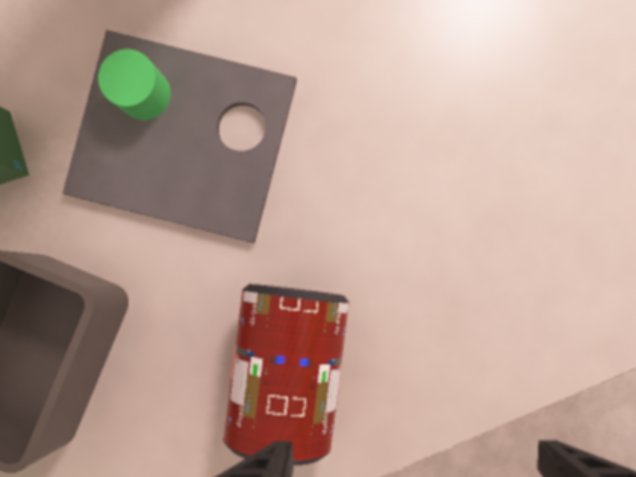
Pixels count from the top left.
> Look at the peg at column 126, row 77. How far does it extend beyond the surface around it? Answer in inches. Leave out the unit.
1.3
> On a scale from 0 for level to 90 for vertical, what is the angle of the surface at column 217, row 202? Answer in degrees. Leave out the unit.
0
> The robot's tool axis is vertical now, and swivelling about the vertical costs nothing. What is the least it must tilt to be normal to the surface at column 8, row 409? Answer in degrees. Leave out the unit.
0
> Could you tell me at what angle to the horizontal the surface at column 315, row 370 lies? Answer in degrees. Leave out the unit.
35
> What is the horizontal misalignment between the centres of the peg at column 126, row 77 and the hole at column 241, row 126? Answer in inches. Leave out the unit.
3.0
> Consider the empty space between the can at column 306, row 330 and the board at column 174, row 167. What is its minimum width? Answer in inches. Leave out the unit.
1.3
